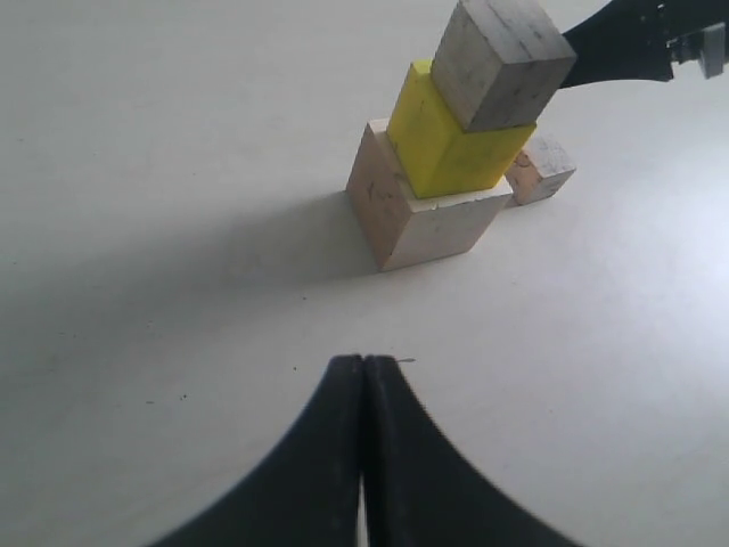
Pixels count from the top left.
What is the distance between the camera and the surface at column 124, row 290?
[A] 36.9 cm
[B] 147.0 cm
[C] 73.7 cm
A
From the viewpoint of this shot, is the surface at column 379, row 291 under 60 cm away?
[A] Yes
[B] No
A
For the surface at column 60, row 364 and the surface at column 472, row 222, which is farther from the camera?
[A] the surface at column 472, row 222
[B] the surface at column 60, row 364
A
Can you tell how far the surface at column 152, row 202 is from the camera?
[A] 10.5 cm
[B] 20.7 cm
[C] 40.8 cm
C
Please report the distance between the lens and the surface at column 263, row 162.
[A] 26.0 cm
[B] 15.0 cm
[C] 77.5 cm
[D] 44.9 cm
D
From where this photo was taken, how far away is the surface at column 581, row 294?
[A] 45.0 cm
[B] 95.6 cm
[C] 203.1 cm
A
